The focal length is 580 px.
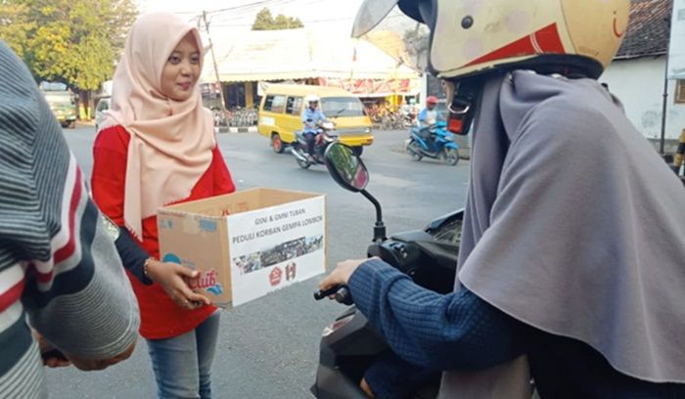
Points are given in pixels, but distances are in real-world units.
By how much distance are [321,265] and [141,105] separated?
0.84 m

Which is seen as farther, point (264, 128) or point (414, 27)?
point (264, 128)

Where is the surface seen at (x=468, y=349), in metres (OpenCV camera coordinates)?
(0.23, 0.27, 1.05)

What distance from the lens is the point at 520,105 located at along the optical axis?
3.60 feet

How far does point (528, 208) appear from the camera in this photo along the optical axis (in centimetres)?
98

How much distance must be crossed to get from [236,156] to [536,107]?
14099 mm

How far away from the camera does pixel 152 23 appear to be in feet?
6.62

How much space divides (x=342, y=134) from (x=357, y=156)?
13.9 meters

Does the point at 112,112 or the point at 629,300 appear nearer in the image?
the point at 629,300

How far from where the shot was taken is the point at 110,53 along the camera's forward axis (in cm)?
3231

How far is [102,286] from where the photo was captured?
86 centimetres

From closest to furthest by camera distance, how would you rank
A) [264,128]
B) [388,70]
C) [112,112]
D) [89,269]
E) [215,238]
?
[89,269] < [215,238] < [112,112] < [264,128] < [388,70]

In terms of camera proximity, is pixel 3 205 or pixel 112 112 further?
pixel 112 112

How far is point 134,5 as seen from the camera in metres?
34.3

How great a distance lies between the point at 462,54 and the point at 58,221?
890mm

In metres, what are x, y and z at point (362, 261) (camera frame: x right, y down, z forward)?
(0.05, 0.14, 1.32)

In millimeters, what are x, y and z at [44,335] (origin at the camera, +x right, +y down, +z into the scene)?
(-465, 213, 897)

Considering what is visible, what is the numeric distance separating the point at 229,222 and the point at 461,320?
817mm

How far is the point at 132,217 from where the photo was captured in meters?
1.89

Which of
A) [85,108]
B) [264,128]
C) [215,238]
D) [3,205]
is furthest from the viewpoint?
[85,108]

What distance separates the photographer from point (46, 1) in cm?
3086

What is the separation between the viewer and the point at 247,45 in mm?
31500

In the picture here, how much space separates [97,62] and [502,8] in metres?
34.1
